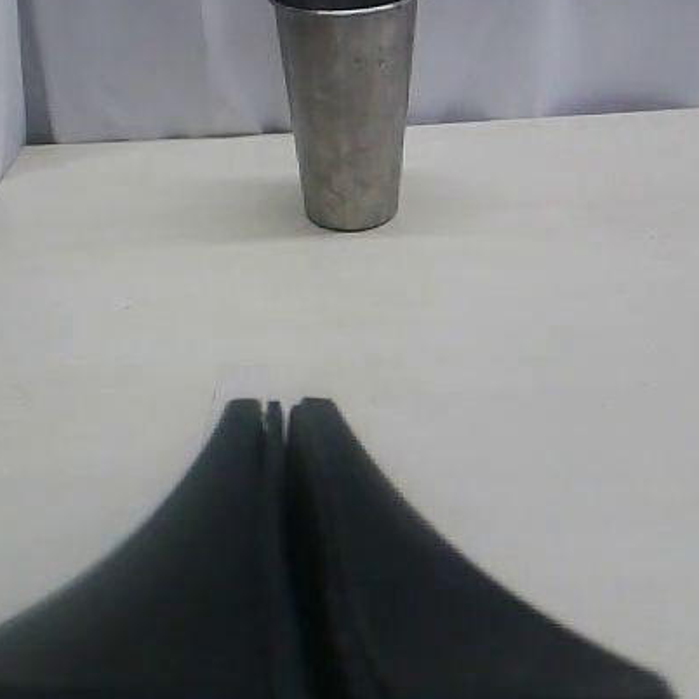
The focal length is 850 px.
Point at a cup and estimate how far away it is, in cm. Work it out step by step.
Position in the image: (345, 96)
Endpoints: (287, 99), (409, 99)
Size in the image = 409 - 287 = 122 px
Real size ~ 7.4 cm
Depth = focal length * real size / size in the image = 850 * 7.4 / 122 = 51.6 cm
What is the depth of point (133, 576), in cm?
7.4
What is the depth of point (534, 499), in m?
0.357
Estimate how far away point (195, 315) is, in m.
0.490
